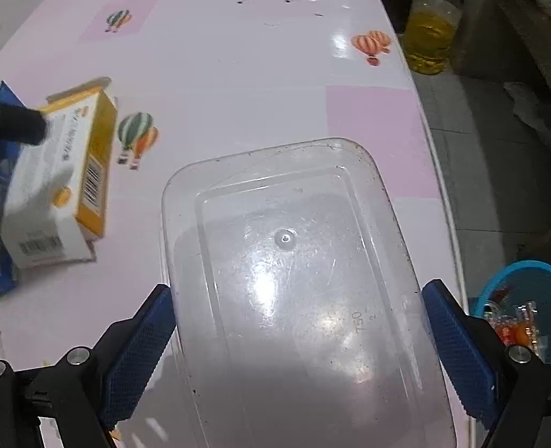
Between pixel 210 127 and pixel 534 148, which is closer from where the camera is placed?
pixel 210 127

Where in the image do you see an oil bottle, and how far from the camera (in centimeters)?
(432,31), 77.2 centimeters

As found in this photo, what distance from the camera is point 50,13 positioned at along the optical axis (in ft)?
1.172

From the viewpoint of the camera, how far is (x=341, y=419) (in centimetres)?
8.7

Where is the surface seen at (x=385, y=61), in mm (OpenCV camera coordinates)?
(93, -138, 247)

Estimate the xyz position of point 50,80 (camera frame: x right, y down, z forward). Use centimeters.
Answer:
(-24.8, -14.8, 27.3)

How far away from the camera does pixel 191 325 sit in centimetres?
10.1

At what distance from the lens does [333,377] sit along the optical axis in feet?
0.302

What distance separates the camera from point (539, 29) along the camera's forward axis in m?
0.462

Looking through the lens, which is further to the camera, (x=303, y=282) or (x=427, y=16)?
(x=427, y=16)

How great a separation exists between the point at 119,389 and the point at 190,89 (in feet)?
0.756

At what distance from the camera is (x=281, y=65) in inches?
9.82

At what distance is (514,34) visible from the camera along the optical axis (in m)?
0.672

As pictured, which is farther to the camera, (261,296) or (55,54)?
(55,54)

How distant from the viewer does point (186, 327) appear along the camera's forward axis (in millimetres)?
101

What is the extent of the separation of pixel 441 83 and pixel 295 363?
1049 mm

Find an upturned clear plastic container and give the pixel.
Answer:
[300,300]

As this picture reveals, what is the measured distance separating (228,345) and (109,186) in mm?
163

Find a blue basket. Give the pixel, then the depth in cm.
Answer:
(543, 318), 43.6 cm

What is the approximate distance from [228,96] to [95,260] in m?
0.152
